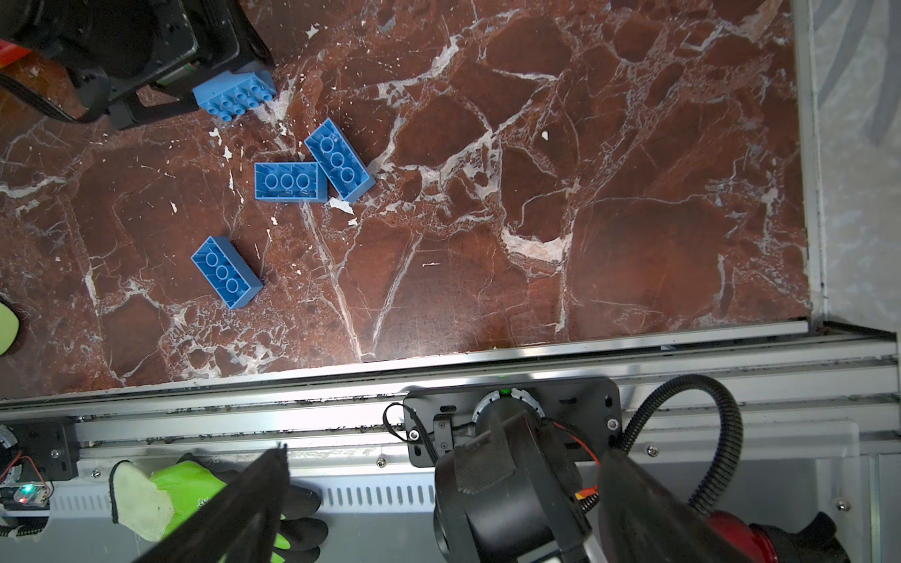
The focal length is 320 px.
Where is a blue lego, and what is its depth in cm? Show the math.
Position in the image: (217, 259)
Edges: (204, 242), (249, 301)
Size in the image = sqrt((249 - 204)^2 + (301 - 242)^2) = 74 px
Real size ≈ 7.3 cm
Distance from the camera = focal length * real size / size in the image = 320 * 7.3 / 74 = 31.6 cm
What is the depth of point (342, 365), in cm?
32.8
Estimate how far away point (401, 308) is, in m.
0.32
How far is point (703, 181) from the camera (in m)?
0.27
